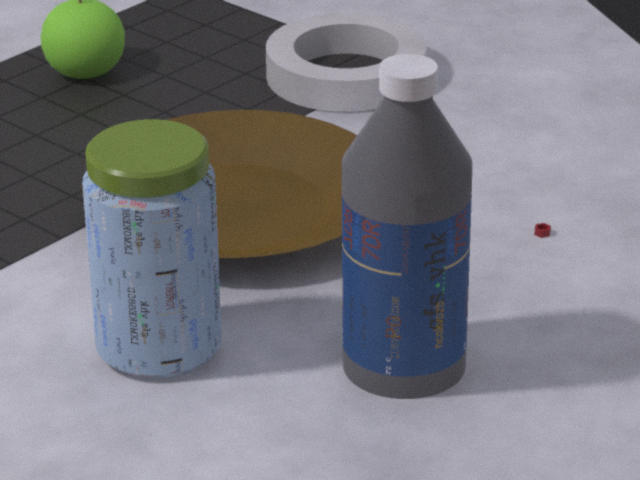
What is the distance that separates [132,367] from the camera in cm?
111.6

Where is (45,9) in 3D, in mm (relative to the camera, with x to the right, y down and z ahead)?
(-214, -180, 1564)

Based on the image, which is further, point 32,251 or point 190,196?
point 32,251

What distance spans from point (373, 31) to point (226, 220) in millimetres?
267

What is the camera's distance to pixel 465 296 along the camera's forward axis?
3.598 ft

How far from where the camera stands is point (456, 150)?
105.4cm

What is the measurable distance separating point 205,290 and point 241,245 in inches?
5.34

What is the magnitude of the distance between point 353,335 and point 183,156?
0.447 feet

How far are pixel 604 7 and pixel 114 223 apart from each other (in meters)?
2.713

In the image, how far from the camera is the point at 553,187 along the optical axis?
51.58 inches

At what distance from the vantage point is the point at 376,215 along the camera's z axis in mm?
1051

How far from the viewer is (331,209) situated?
127.2 centimetres

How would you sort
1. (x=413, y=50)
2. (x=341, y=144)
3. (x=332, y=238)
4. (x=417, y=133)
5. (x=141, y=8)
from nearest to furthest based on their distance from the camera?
(x=417, y=133) → (x=332, y=238) → (x=341, y=144) → (x=413, y=50) → (x=141, y=8)

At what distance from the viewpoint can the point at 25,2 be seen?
5.171ft

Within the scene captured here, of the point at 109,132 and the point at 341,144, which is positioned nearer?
the point at 109,132

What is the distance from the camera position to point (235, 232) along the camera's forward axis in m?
1.253

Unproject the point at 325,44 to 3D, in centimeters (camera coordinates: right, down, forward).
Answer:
(0.4, -14.4, 147.9)
